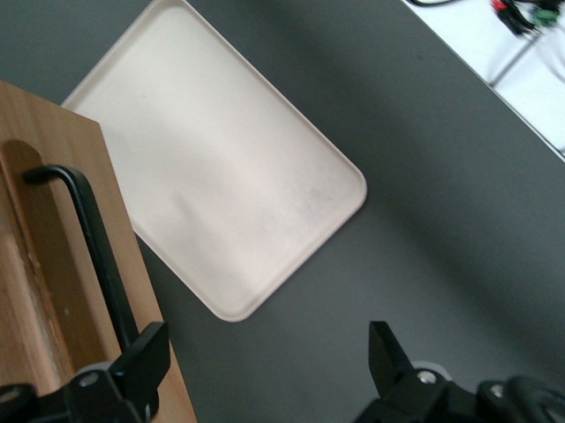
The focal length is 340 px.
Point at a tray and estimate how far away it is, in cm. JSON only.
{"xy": [234, 187], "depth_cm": 45.7}
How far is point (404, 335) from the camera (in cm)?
44.6
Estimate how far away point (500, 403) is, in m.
0.08
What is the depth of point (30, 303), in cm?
16.9
